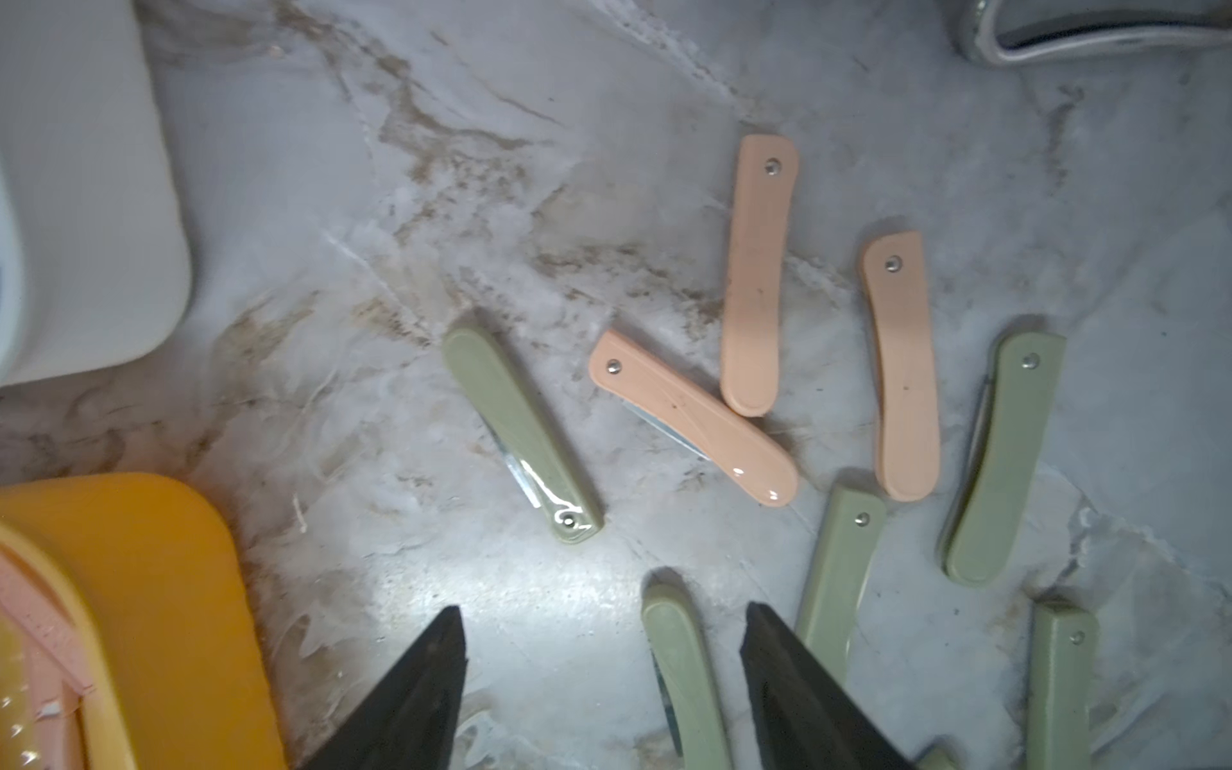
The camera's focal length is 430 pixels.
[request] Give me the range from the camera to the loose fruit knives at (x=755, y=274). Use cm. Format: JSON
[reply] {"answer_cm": 17}
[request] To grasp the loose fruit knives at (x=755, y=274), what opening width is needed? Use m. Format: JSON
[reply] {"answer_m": 0.02}
